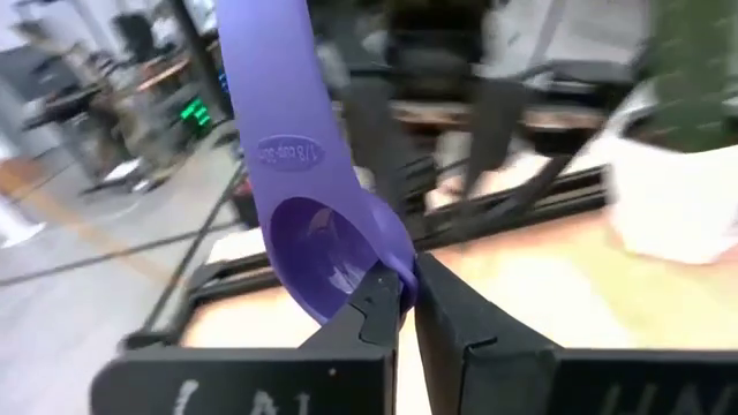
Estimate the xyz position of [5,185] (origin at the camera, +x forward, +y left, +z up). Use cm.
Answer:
(451.0, 447.2, 32.0)

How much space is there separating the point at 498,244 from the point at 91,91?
4517mm

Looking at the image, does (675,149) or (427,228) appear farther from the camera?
(427,228)

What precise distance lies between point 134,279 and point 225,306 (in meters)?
2.248

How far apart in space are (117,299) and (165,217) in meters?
0.945

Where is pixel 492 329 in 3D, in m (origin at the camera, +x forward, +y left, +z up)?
(0.063, -0.020, -0.020)

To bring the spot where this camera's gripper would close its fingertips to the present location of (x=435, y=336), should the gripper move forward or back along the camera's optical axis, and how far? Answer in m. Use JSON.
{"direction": "back", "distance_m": 0.033}

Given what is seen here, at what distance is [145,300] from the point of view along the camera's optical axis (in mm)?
2135

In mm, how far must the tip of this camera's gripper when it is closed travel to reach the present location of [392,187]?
61

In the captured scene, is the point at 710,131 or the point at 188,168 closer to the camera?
the point at 710,131

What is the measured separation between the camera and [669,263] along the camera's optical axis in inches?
15.94

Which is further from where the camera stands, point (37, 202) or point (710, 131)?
point (37, 202)

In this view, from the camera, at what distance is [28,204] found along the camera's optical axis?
14.388 feet

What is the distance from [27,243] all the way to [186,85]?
7.831 ft

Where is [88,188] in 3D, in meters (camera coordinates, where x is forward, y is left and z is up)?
(4.241, 3.258, 0.261)

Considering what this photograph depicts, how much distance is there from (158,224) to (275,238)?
3307 millimetres

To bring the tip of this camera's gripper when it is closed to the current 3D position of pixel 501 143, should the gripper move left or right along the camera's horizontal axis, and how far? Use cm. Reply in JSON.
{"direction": "right", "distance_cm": 5.2}

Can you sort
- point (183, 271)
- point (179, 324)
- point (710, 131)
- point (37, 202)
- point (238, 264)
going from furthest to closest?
point (37, 202) → point (183, 271) → point (238, 264) → point (179, 324) → point (710, 131)

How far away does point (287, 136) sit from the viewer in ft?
0.304

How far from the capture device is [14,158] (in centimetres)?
462.8

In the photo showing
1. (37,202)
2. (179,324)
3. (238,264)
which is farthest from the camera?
(37,202)

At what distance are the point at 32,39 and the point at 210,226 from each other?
284.1 cm

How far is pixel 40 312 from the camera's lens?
2.353 metres

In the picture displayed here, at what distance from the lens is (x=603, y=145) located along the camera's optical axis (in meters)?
0.440

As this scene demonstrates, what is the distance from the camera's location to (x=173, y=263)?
7.844 ft

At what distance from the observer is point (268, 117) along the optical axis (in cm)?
9.2

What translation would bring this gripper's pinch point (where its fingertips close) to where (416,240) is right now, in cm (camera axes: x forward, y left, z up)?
(42.3, -5.4, -2.2)
